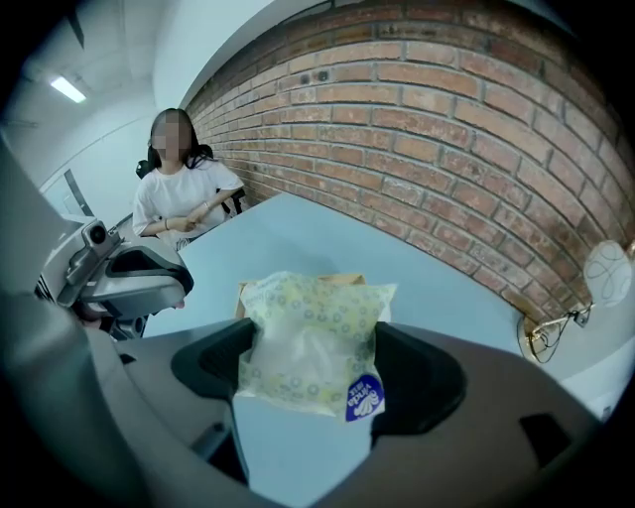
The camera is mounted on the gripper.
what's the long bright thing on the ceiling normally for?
it's a light, used to light up the room.
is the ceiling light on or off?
the ceiling light is on.
how far away is the person near (185, 202) from the camera in this shot
Roughly is fine.
23 inches
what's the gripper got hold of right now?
it's holding a soft plastic package with a pale patterned wrapper and a purple logo.
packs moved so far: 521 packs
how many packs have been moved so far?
521 packs have been moved so far.
